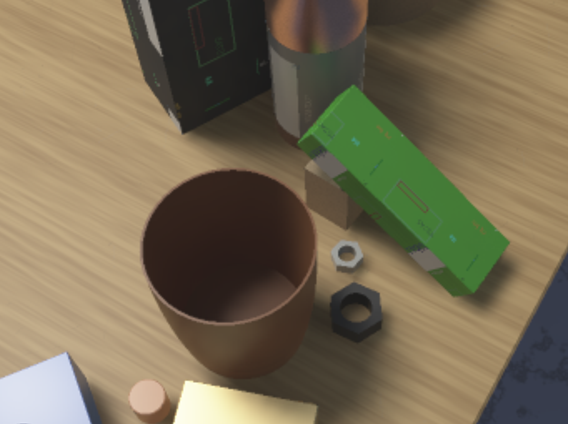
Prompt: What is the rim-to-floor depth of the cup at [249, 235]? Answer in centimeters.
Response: 10.5

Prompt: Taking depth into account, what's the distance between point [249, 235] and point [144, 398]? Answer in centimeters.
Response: 12.4

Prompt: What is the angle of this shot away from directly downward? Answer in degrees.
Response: 30

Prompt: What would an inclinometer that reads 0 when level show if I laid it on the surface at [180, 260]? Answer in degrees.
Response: 85

